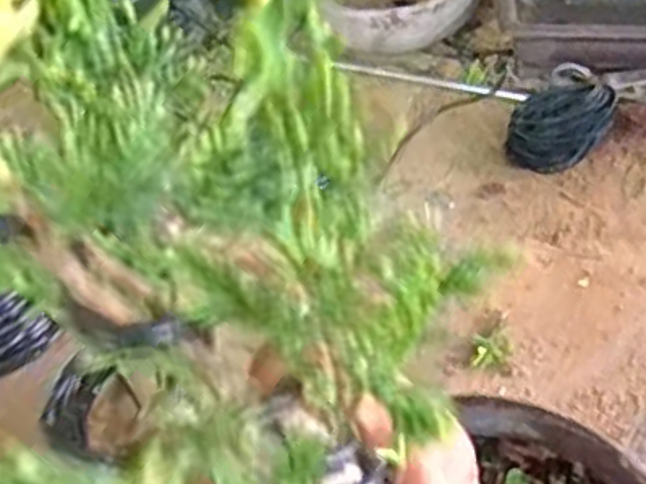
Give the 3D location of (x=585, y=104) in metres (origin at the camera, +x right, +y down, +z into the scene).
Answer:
(0.160, -0.084, 0.572)

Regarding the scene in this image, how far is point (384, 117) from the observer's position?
0.647 metres

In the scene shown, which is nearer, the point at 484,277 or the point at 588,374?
the point at 588,374

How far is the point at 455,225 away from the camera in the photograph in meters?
0.561

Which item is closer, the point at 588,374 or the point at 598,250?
the point at 588,374

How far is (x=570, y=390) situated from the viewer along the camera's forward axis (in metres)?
0.466

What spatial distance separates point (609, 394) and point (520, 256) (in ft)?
0.341

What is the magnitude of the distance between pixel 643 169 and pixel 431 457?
397 millimetres

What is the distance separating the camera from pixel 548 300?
0.512 metres

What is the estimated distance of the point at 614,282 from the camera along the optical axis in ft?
1.691

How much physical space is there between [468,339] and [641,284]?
0.105 m

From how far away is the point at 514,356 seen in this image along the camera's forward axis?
484 millimetres

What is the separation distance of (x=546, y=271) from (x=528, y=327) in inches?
1.76

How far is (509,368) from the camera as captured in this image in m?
0.478

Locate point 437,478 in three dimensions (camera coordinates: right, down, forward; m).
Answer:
(0.028, 0.057, 0.237)

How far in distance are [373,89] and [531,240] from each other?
183mm

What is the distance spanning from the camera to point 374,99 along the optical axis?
66.5 cm

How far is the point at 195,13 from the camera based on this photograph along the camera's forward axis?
73.5 cm

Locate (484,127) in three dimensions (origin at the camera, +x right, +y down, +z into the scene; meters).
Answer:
(0.106, -0.075, 0.621)

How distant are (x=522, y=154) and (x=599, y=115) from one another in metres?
0.054
